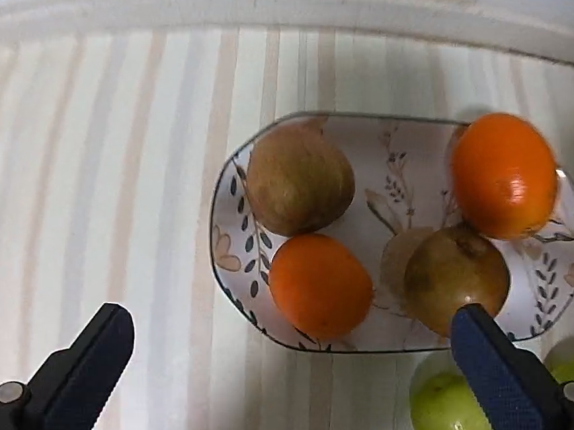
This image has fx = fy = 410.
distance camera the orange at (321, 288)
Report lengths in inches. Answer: The depth is 8.0 inches.
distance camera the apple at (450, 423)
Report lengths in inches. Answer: The depth is 7.7 inches.
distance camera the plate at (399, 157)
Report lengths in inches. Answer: The depth is 11.1 inches.
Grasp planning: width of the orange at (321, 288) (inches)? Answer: About 2.4 inches, judging by the image.
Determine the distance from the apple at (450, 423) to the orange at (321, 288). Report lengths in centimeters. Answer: My estimate is 11.5 centimeters.
